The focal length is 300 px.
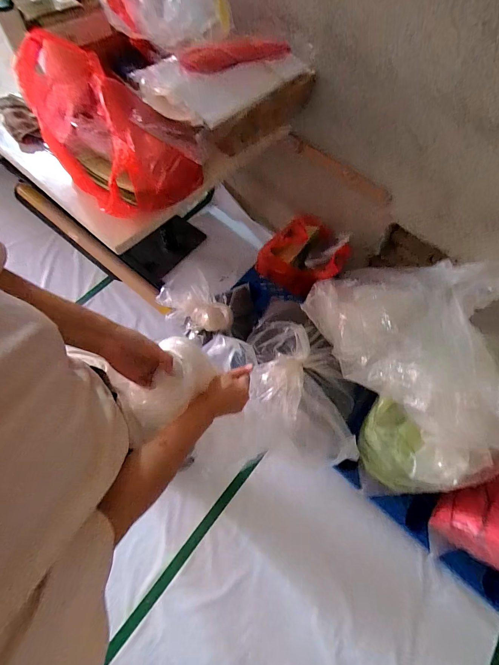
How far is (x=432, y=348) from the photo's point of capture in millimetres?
891

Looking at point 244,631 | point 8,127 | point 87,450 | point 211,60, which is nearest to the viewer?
point 87,450

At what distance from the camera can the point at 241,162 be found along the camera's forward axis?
100.1cm

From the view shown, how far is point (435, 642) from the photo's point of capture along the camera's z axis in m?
1.091

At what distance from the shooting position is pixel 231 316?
1214 mm

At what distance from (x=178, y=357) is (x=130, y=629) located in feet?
4.005

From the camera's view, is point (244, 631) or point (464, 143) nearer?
point (464, 143)

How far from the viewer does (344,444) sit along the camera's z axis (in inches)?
42.35

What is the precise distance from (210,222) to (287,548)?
1.634 meters

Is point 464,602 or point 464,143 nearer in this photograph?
point 464,143

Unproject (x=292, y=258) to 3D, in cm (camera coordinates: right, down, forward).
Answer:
(18.3, -31.7, 128.4)

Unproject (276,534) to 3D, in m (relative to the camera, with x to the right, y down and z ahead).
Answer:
(0.114, 0.852, 1.265)

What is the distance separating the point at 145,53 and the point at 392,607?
81.07 inches

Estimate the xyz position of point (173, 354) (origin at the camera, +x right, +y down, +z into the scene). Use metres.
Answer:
(-0.122, 0.035, 0.480)

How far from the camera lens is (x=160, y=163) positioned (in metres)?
0.776

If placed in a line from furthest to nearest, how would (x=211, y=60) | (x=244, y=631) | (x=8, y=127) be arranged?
(x=244, y=631) → (x=8, y=127) → (x=211, y=60)

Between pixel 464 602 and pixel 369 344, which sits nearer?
pixel 369 344

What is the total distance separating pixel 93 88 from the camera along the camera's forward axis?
77.0cm

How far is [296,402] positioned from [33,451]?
941 millimetres

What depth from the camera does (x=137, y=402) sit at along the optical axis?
48.6 centimetres

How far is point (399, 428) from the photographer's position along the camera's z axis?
3.251ft

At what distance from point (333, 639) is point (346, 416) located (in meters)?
0.835

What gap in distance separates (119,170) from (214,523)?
1.340 m
